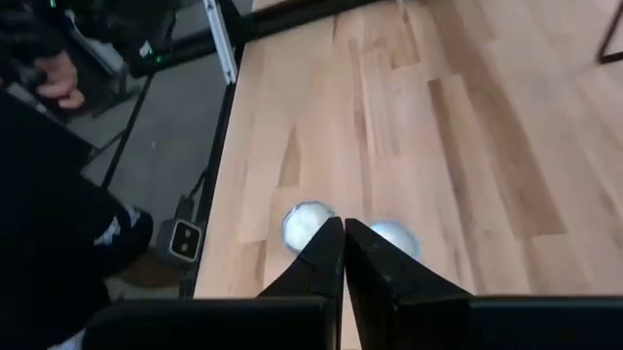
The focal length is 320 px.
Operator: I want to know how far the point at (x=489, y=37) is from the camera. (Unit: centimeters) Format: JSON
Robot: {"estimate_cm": 43.2}
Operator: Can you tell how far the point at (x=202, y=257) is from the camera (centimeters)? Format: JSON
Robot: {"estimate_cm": 40.5}
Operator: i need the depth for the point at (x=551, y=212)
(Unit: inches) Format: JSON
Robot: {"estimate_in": 11.8}
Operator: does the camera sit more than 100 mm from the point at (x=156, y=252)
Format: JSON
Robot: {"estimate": true}
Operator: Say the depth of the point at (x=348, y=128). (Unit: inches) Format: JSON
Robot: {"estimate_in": 17.0}
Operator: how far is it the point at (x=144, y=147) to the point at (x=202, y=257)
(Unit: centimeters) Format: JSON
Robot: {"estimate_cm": 189.5}
